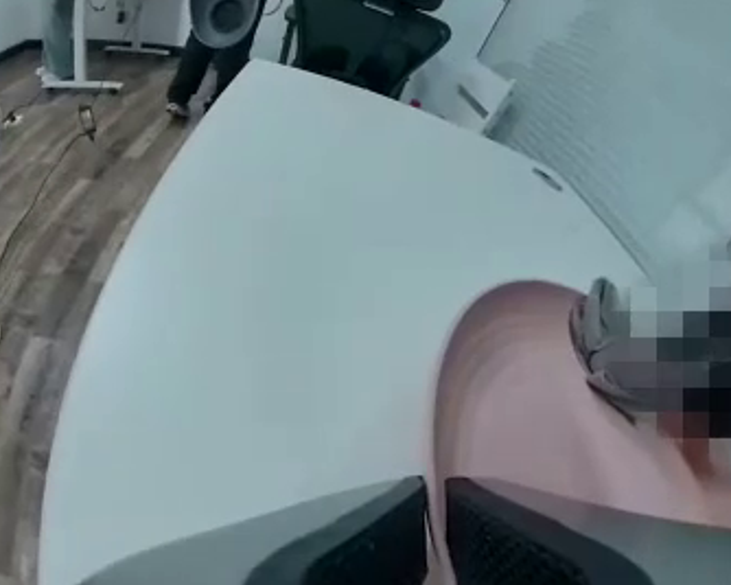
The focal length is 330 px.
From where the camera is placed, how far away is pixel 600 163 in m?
0.52

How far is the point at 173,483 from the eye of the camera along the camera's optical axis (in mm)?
100

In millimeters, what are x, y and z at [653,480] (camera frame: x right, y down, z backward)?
(159, 107, -125)

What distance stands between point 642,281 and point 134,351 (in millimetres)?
553

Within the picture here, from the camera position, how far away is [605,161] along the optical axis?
510 millimetres

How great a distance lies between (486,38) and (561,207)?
907 mm

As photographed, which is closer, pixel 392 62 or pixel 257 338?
pixel 257 338

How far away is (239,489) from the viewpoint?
0.11m

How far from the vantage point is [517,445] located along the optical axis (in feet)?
0.45

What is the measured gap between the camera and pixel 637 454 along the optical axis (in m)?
0.14

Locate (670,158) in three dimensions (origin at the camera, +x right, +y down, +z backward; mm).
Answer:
(481, -234, -383)

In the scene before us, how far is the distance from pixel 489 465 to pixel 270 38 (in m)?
3.20

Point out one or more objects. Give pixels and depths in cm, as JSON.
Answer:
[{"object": "plate", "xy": [550, 399], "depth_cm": 14.9}, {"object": "cloth", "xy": [611, 338], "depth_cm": 16.3}]

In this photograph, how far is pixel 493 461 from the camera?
0.13 meters

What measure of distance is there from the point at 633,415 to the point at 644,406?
1.2 cm

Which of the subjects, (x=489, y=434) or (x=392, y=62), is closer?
(x=489, y=434)

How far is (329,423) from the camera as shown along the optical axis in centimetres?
13.4

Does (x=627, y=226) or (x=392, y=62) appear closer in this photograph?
(x=627, y=226)
